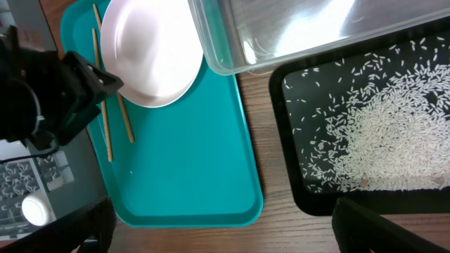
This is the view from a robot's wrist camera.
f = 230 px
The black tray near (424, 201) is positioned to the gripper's right.
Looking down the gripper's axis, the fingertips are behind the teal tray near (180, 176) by 24.2 centimeters.
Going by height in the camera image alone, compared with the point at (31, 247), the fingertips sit higher.
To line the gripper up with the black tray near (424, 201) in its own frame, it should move 22.6 centimeters to the right and 11.2 centimeters down.
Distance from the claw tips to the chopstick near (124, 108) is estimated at 35.5 centimeters.
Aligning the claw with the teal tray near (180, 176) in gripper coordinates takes 7.3 centimeters to the left and 16.6 centimeters down.
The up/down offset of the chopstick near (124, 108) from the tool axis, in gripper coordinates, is 6.7 centimeters down.
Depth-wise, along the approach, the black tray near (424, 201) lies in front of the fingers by 12.6 centimeters.
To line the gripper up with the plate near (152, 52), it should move 11.3 centimeters to the left and 2.8 centimeters up.
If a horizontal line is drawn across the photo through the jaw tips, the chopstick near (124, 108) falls above it.
